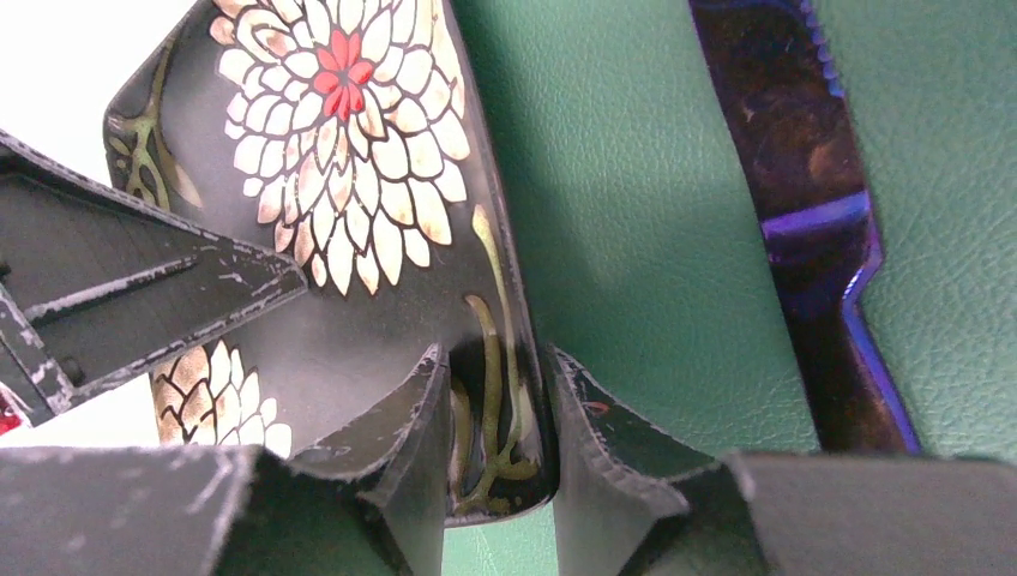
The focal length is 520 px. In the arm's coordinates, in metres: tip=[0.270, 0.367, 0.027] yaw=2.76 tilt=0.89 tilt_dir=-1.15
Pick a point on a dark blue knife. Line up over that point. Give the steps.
Dark blue knife: at (816, 240)
Going straight down, the gripper lands at: (504, 354)
Error right in the picture ≈ 0.071 m
Error up in the picture ≈ 0.040 m
Picture right, in the arm's axes = (cos(yaw), sin(yaw)) = (cos(2.76), sin(2.76)) = (-0.928, 0.372)
Picture up, in the arm's axes = (-sin(yaw), cos(yaw)) = (-0.372, -0.928)
Move = error right · picture right + error up · picture up = 0.071 · (-0.928, 0.372) + 0.040 · (-0.372, -0.928) = (-0.081, -0.011) m
New position = tip + move = (0.270, 0.367) + (-0.081, -0.011) = (0.189, 0.356) m
Distance to move = √((-0.081)² + (-0.011)²) = 0.082 m
Lined up to begin with (within 0.02 m)? 0.082 ≥ 0.02, so no
